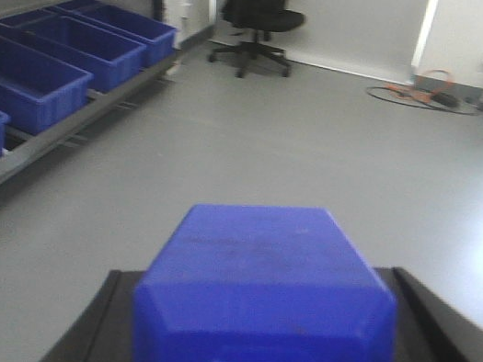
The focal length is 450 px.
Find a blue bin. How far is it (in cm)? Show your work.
Position in the image: (261, 312)
Endpoints: (133, 308), (395, 308)
Size in the image = 395 - 133 = 262 px
Actual size ≈ 4.3 cm
Depth = focal length * actual size / size in the image = 450 * 4.3 / 262 = 7.4 cm
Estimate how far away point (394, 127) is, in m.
2.773
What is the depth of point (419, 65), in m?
3.365
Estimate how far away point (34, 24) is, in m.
2.245
